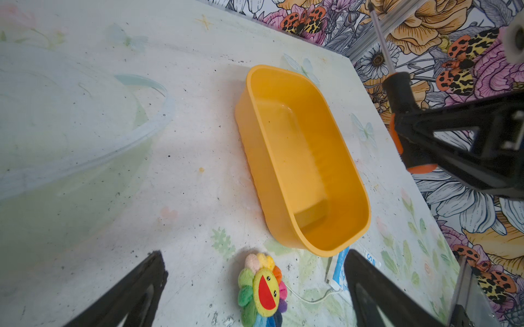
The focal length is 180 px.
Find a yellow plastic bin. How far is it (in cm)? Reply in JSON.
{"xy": [308, 183], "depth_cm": 32.3}
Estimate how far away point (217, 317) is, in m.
0.182
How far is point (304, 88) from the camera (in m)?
0.328
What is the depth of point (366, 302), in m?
0.081
